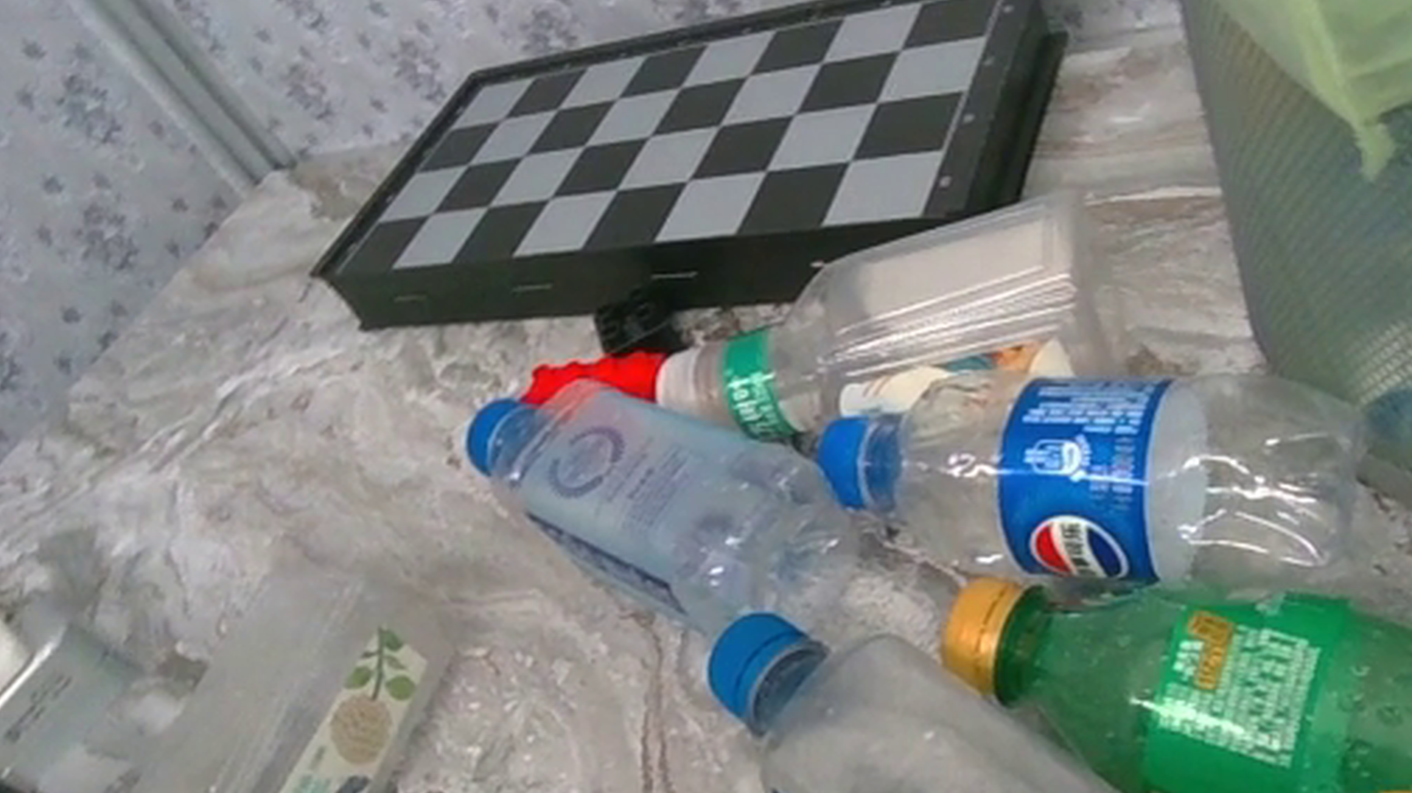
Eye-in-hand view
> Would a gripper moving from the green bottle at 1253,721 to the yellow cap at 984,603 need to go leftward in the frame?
Yes.
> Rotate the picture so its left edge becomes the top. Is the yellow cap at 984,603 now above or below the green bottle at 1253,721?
Above.
